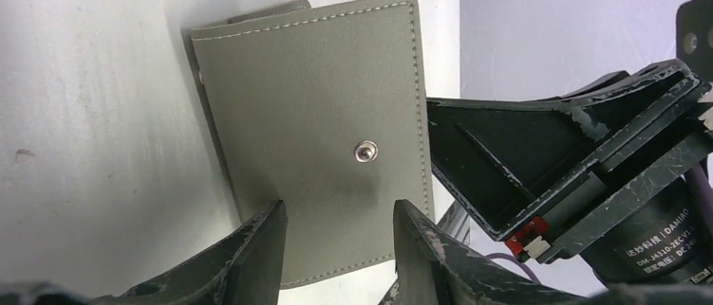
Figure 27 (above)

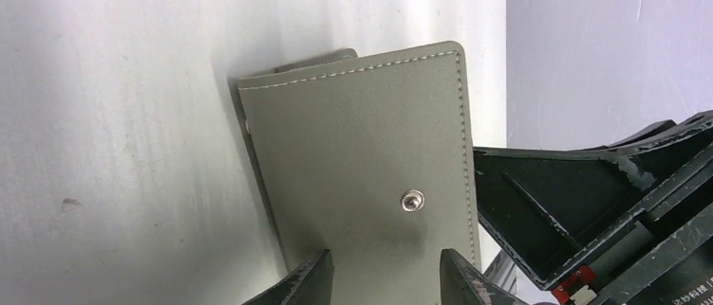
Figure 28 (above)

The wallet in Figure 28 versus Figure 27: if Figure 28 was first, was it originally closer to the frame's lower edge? yes
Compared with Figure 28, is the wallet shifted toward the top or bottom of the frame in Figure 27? top
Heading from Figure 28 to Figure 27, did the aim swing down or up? down
